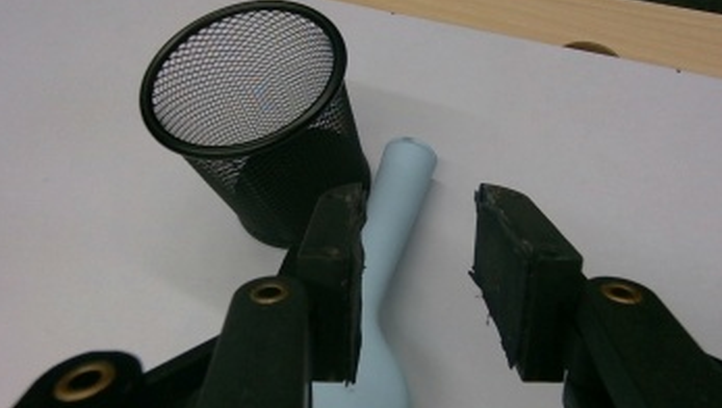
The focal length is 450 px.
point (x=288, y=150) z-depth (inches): 7.2
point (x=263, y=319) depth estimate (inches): 2.6
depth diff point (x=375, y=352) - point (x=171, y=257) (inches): -3.0
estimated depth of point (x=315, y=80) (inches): 9.5
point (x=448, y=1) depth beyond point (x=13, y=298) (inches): 4.2
